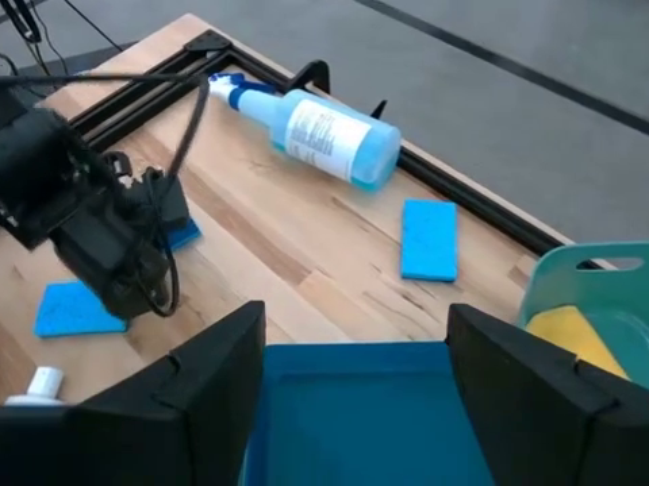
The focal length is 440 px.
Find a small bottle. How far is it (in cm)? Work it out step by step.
Location: (326, 135)
Edge pixels: (289, 154), (315, 97)
Size in the image = sqrt((315 - 289)**2 + (154 - 97)**2) = 63 px
Physical size ~ 8.0 cm
Depth = focal length * physical size / size in the image = 440 * 8.0 / 63 = 55.9 cm
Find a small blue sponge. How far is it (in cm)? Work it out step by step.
Location: (429, 238)
Edge pixels: (402, 240), (456, 240)
Size in the image = 456 - 402 = 54 px
Physical size ~ 6.4 cm
Depth = focal length * physical size / size in the image = 440 * 6.4 / 54 = 52.1 cm
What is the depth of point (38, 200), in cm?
32.2
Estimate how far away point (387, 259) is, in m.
0.535
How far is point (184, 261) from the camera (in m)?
0.552
